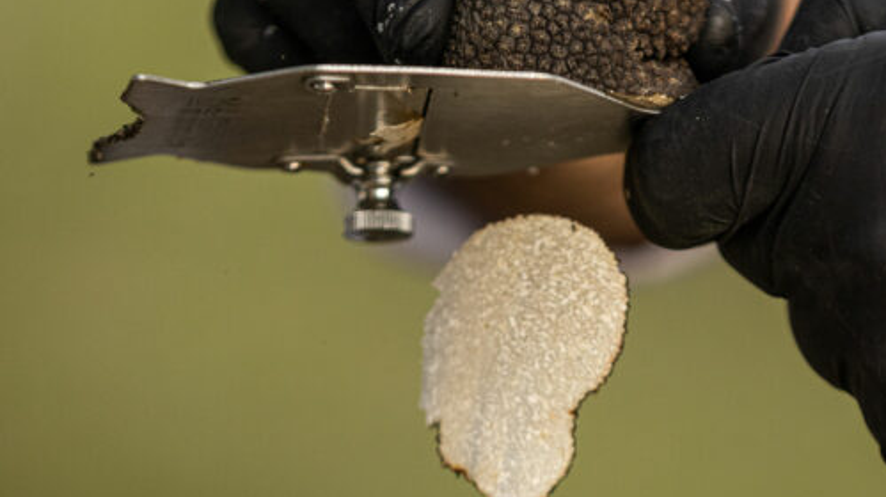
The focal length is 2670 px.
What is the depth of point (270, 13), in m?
0.588
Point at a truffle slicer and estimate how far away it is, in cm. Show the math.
Position in the image: (373, 126)
Edge pixels: (94, 142), (652, 109)
Size in the image = √((652 − 94)² + (142 − 109)²) = 559 px
Real size ≈ 10.8 cm
Distance = focal length × real size ÷ size in the image = 2670 × 10.8 ÷ 559 = 51.6 cm
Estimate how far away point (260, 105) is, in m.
0.503
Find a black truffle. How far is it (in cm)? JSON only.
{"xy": [586, 2], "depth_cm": 54.1}
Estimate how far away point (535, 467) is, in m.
0.560
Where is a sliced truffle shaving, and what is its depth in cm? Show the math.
Position in the image: (521, 352)
Edge pixels: (483, 494), (549, 217)
Size in the image = √((549 − 483)² + (494 − 217)²) = 285 px
Real size ≈ 6.0 cm
Distance = focal length × real size ÷ size in the image = 2670 × 6.0 ÷ 285 = 56.2 cm
